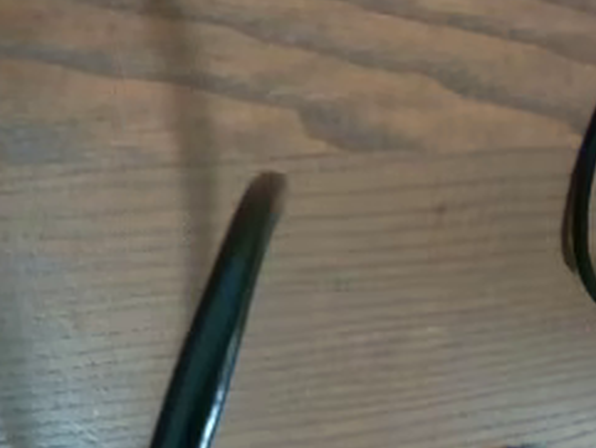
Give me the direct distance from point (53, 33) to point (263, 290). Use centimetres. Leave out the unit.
8.6
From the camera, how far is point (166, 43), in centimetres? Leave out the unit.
19.2
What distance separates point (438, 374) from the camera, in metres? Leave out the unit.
0.257
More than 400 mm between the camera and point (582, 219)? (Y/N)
N
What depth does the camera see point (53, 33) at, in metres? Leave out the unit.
0.176
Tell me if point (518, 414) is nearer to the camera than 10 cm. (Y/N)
N
